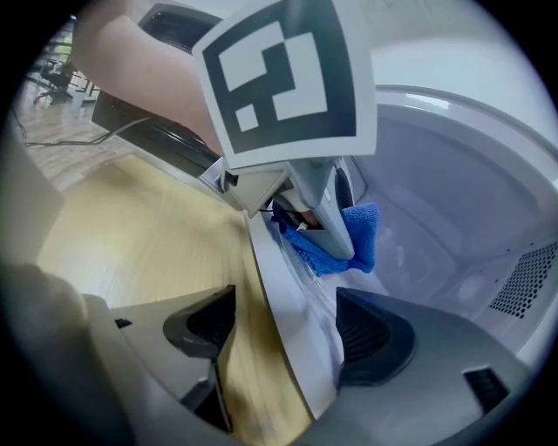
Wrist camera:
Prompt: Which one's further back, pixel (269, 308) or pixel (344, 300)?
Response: Pixel (269, 308)

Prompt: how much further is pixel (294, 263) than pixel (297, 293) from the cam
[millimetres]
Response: ~25mm

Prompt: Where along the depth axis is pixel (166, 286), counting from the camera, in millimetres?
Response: ~79mm

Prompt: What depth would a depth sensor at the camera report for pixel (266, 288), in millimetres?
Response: ~121mm

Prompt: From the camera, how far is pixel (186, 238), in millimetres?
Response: ~123mm

